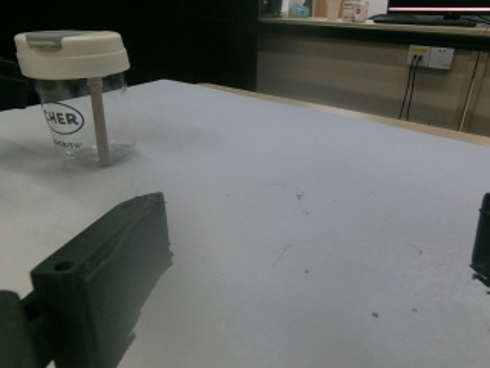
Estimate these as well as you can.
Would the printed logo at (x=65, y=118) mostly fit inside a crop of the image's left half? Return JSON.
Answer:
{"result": "yes"}
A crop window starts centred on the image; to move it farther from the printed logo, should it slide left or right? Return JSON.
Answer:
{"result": "right"}
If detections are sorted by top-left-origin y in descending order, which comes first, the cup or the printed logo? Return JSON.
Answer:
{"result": "the printed logo"}
